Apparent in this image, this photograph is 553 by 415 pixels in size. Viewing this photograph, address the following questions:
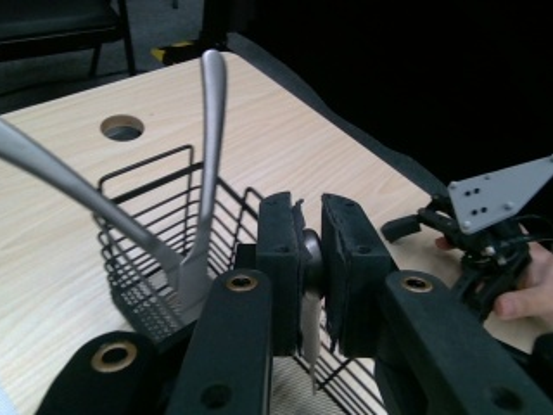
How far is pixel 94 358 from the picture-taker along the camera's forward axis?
0.180 feet

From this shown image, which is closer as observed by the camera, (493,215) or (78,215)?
(493,215)

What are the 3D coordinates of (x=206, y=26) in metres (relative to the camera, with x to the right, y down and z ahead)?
(-0.299, -0.771, 1.595)

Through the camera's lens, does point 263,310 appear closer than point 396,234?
Yes

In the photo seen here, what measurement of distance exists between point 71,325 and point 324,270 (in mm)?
274

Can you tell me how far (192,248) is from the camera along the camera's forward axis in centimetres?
23.9

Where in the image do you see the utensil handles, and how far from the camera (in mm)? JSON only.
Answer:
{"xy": [40, 159], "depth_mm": 186}

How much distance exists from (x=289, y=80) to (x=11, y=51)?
0.951 m

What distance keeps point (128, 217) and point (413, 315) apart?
0.188 meters

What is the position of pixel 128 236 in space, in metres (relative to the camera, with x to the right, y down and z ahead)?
(-0.085, 0.016, 0.216)

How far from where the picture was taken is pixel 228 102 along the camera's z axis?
1.702 ft

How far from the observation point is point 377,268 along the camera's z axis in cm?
7.7

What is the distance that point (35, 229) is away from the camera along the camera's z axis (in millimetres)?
338

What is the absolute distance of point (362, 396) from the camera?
30.4 cm

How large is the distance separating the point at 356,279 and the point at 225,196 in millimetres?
344

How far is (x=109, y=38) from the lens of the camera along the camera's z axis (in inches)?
40.44

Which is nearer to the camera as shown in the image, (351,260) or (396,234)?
(351,260)

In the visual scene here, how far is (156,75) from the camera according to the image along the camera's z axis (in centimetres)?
52.7
